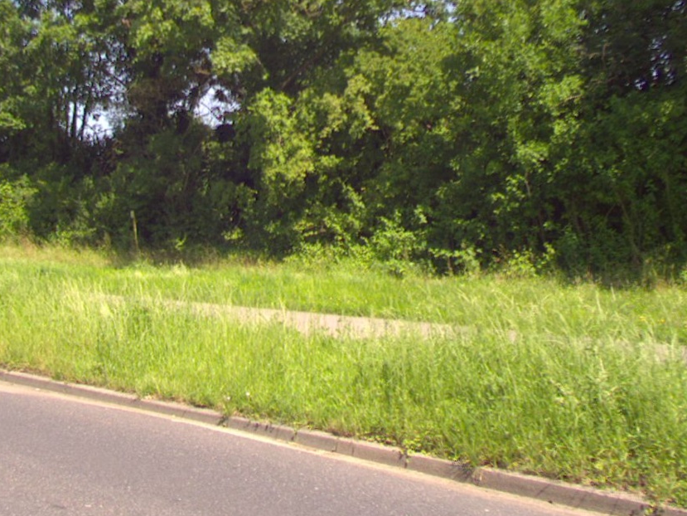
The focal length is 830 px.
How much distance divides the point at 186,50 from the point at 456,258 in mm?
9852

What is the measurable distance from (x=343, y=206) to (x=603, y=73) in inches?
298

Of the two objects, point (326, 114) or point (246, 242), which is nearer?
point (326, 114)

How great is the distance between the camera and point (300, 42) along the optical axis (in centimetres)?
2638

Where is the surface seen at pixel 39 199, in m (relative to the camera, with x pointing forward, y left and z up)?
(30.19, 11.59, 2.11)

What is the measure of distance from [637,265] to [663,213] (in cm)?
111

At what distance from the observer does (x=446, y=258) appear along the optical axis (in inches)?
774

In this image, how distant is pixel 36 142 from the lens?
38.6 meters

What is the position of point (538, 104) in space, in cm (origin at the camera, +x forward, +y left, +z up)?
(1810, -399, 313)

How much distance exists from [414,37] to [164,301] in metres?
13.2

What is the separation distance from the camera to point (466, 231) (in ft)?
63.2

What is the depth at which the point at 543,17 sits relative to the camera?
63.3 ft

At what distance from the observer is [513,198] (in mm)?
18202

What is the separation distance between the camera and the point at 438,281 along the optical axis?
16.7 metres

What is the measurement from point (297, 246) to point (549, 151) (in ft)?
24.1

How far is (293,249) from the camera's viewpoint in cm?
2285

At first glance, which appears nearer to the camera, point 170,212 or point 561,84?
point 561,84

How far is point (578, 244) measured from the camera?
1806 centimetres

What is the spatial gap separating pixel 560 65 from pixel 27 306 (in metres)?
14.0

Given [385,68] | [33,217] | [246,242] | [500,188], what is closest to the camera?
[500,188]

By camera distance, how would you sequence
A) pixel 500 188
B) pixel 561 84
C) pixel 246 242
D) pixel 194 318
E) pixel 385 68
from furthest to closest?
1. pixel 246 242
2. pixel 385 68
3. pixel 500 188
4. pixel 561 84
5. pixel 194 318

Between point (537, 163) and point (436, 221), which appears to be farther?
point (436, 221)

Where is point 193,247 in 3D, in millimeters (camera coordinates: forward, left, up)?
(24723, 4529, 289)
